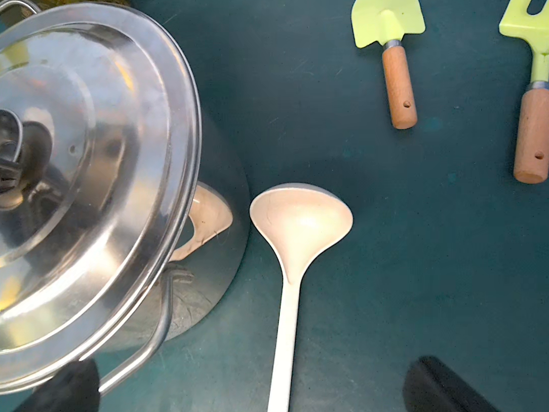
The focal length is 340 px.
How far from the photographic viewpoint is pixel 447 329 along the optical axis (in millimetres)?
310

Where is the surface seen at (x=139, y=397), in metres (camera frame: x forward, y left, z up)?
(0.335, 0.136, -0.177)

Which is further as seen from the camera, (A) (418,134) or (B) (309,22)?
(B) (309,22)

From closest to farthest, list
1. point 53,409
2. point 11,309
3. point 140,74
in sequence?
point 53,409, point 11,309, point 140,74

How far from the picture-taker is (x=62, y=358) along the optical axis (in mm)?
184

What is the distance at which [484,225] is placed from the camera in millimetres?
328

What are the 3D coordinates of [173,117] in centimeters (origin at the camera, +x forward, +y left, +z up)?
(21.2, 6.5, 5.3)

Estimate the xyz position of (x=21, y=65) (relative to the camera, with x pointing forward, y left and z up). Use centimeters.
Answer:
(23.6, 19.2, 9.9)

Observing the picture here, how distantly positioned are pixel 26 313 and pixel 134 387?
0.189 m

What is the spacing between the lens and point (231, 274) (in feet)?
1.100

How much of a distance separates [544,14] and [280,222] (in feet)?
1.058

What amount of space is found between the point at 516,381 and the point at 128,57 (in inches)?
14.71

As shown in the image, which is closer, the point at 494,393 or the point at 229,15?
the point at 494,393

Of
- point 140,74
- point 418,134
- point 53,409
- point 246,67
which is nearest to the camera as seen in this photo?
point 53,409

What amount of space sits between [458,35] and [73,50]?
38.4cm

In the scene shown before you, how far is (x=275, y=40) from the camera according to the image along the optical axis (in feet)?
1.400

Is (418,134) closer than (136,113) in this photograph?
No

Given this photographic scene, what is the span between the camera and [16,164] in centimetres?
19.5

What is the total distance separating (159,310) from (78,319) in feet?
0.147

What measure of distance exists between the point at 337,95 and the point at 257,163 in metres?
0.116

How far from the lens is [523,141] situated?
1.064ft

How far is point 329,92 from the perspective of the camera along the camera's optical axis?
0.393 meters

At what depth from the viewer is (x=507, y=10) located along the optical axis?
0.364m
